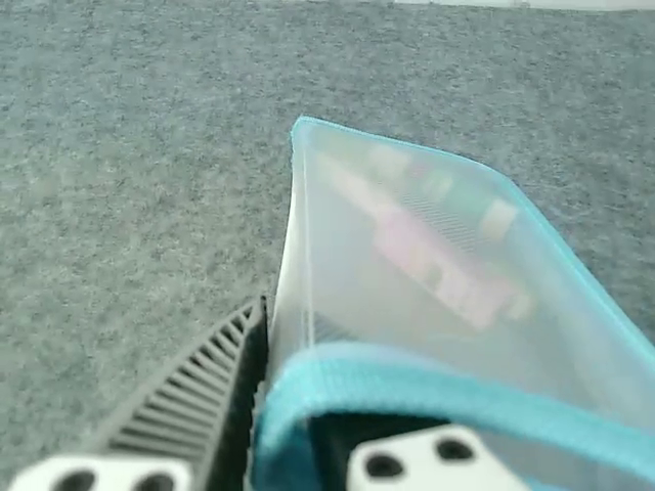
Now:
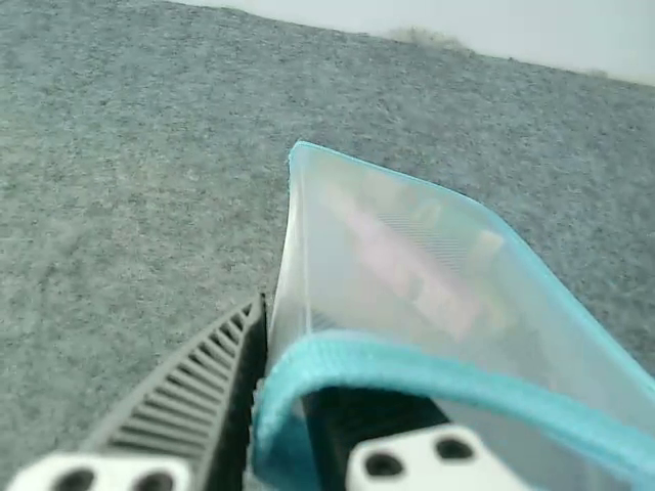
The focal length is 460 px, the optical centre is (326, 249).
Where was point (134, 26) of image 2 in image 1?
[33, 26]
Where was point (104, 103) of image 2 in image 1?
[8, 109]
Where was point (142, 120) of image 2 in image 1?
[49, 119]
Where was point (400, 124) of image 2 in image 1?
[324, 83]
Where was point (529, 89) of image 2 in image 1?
[452, 30]
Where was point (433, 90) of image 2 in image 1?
[354, 45]
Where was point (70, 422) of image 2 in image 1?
[3, 440]
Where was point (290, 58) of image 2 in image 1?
[201, 34]
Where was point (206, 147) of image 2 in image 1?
[120, 137]
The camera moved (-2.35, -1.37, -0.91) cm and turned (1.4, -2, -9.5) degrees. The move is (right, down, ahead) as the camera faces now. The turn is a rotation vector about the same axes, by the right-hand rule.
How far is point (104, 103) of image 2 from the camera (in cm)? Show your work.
In image 1: (8, 109)
Lens distortion: small
Corrected for the turn = (8, 109) rotated by (-1.4, 2, 9.5) degrees = (59, 76)
Disparity in x = 59 - 104 = -45 px
Pixels from centre = 59 - 326 = -267 px
Depth = (focal length * move right - pixels from centre * move ahead) / disparity = (460 * (-2.35) - (-267) * (-0.91)) / (-45) = (-1081 - 242.97) / (-45) = -1323.97 / (-45) = 29.4 cm
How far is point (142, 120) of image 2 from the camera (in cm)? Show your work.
In image 1: (49, 119)
Lens distortion: small
Corrected for the turn = (49, 119) rotated by (-1.4, 2, 9.5) degrees = (96, 92)
Disparity in x = 96 - 142 = -46 px
Pixels from centre = 96 - 326 = -230 px
Depth = (focal length * move right - pixels from centre * move ahead) / disparity = (460 * (-2.35) - (-230) * (-0.91)) / (-46) = (-1081 - 209.3) / (-46) = -1290.3 / (-46) = 28.1 cm
